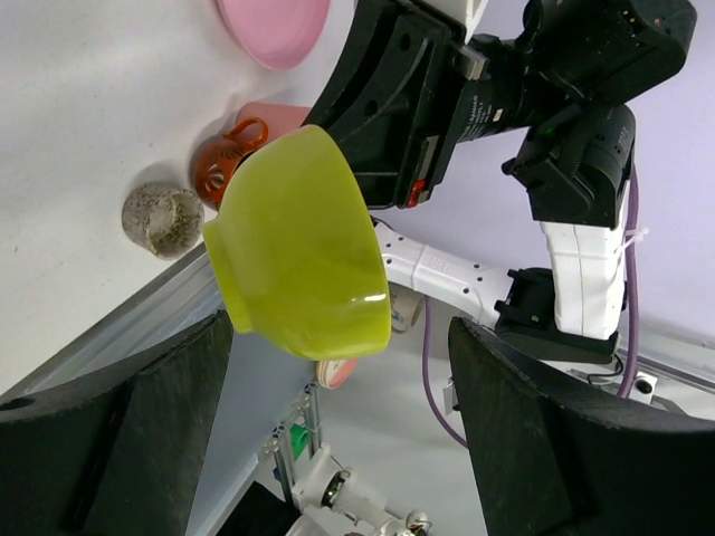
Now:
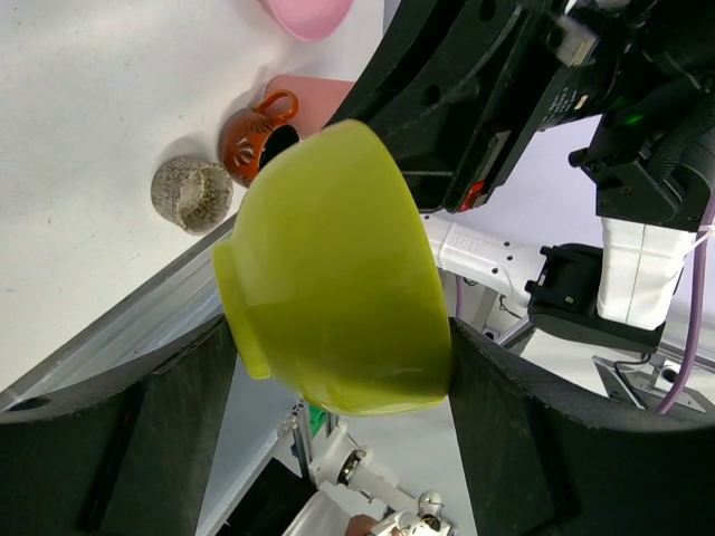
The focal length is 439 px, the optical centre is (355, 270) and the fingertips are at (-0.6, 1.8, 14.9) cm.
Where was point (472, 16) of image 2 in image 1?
[394, 48]
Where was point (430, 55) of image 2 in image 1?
[368, 79]
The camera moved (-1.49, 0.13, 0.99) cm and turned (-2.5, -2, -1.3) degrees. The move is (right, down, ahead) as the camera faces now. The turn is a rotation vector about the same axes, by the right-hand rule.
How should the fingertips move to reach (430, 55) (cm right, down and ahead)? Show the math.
Same point in image 1: (368, 79)
Lens distortion: small
Corrected for the turn = (368, 79) rotated by (2.5, 2, 1.3) degrees = (388, 56)
Shift in x = 388 - 430 = -42 px
Pixels from centre = 388 - 355 = 33 px
Depth = (focal length * move right - pixels from centre * move ahead) / shift = (439 * (-1.49) - 33 * 0.99) / (-42) = (-654.11 - 32.67) / (-42) = -686.78 / (-42) = 16.4 cm
Right of the camera = (x - centre x) * depth / focal length = (430 - 355) * 16.4 / 439 = 2.8 cm
Down from the camera = (y - centre y) * depth / focal length = (55 - 270) * 16.4 / 439 = -8.0 cm
From the fingertips = (right, down, depth) - fingertips = (2.8, -8.0, 16.4) - (-0.6, 1.8, 14.9) = (3.4, -9.8, 1.5) cm
Is that point where the fingertips would close? no
